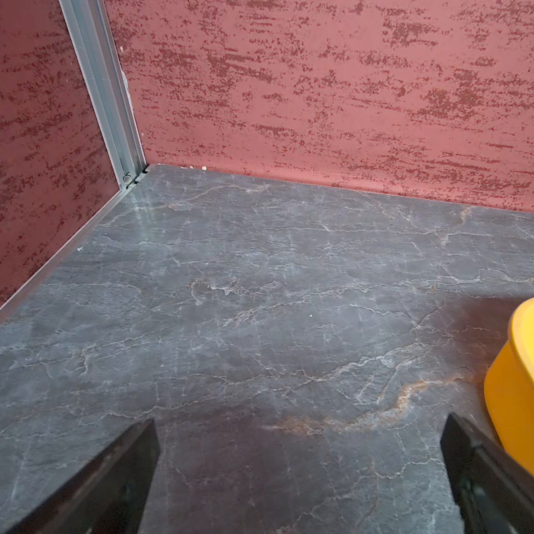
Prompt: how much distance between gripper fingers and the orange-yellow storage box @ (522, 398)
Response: Around 14.5 centimetres.

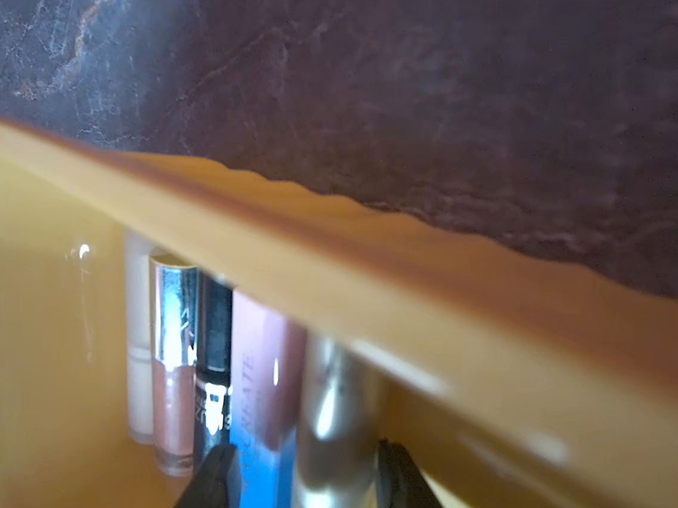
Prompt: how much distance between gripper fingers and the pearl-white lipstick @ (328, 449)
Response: Around 0.9 centimetres.

